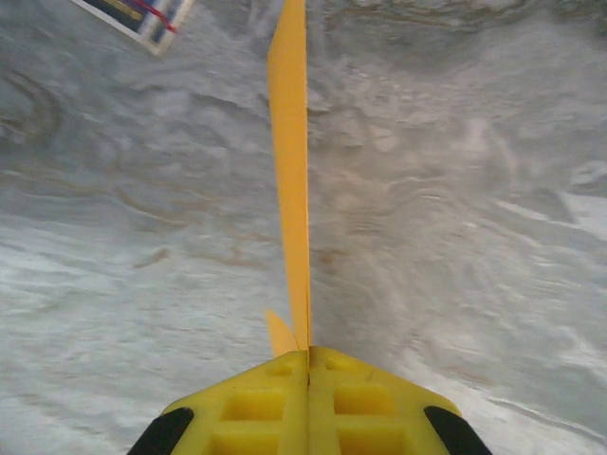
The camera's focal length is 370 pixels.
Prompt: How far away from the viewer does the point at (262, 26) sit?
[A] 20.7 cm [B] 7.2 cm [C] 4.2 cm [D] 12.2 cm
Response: A

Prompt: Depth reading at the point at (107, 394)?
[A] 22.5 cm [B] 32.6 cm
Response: A

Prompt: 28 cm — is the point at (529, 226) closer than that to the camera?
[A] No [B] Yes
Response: B

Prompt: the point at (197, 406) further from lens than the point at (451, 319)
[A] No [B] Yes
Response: A

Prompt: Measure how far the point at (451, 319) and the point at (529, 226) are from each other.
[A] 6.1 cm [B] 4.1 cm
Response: A

